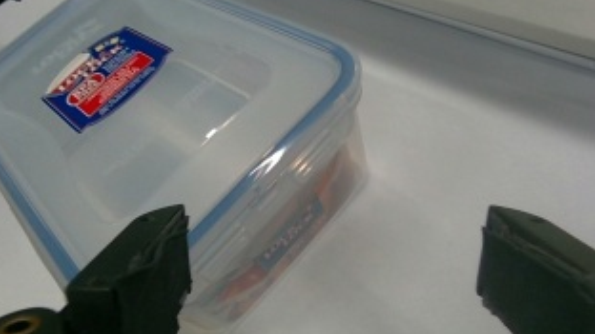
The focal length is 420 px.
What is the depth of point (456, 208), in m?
0.181
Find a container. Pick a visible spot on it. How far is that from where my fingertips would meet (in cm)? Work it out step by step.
Where the fingertips would meet: pixel (331, 231), depth ≈ 11.2 cm
Container: pixel (172, 142), depth ≈ 14.6 cm
Forward = object depth - fingertip depth = 14.6 - 11.2 = 3.4 cm
Right of the fingertips ≈ -5.3 cm
Down from the fingertips ≈ -3.0 cm
Total distance = √(forward² + right² + down²) = √(3.4² + (-5.3)² + (-3.0)²) = 7.0 cm
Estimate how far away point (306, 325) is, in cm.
17.4
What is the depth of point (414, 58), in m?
0.231
